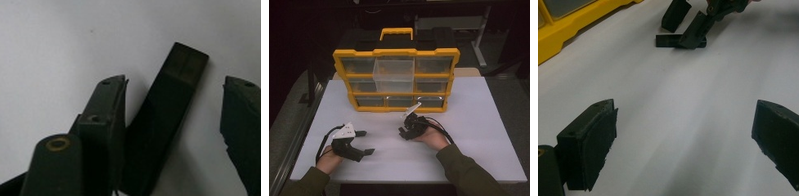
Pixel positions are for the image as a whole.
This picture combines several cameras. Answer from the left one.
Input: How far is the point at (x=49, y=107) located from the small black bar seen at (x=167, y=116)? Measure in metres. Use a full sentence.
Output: The distance from the point at (x=49, y=107) to the small black bar seen at (x=167, y=116) is 0.056 metres.
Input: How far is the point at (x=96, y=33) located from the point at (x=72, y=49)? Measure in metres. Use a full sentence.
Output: The distance from the point at (x=96, y=33) to the point at (x=72, y=49) is 0.013 metres.
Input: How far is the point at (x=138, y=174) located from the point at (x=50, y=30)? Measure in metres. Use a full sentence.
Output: The distance from the point at (x=138, y=174) to the point at (x=50, y=30) is 0.081 metres.
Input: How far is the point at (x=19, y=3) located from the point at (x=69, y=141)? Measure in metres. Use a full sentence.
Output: The distance from the point at (x=19, y=3) to the point at (x=69, y=141) is 0.100 metres.
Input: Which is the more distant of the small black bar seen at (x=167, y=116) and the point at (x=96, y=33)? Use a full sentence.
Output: Out of the small black bar seen at (x=167, y=116) and the point at (x=96, y=33), the one further from the camera is the point at (x=96, y=33).
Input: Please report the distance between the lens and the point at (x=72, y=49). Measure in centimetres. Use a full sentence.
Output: The range from the camera to the point at (x=72, y=49) is 12.7 centimetres.
